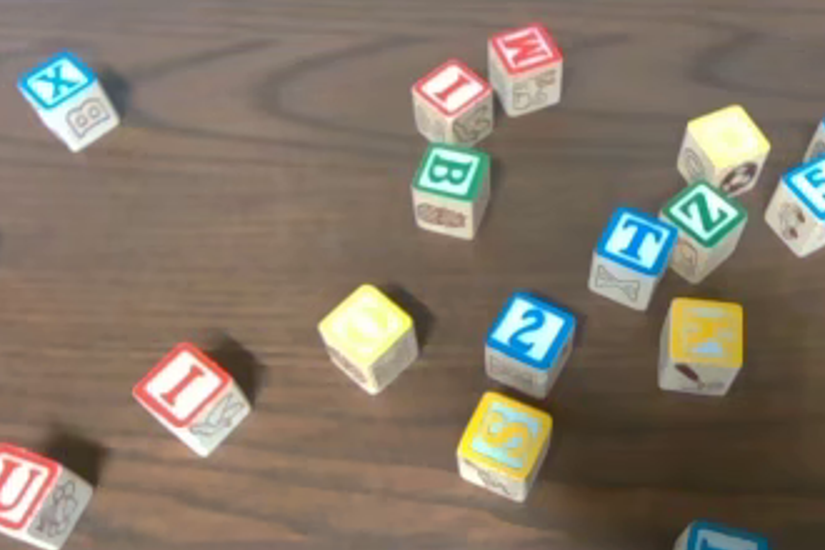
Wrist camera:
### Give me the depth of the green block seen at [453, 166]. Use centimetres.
Looking through the camera, the green block seen at [453, 166] is about 38.0 centimetres away.

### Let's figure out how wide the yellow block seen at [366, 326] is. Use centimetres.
The real width of the yellow block seen at [366, 326] is roughly 3.1 centimetres.

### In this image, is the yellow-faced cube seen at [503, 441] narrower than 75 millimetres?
Yes

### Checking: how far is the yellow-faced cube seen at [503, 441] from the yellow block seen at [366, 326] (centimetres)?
Taking depth into account, the yellow-faced cube seen at [503, 441] and the yellow block seen at [366, 326] are 7.8 centimetres apart.

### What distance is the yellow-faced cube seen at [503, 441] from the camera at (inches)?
Seen from the camera, the yellow-faced cube seen at [503, 441] lies at a depth of 12.6 inches.

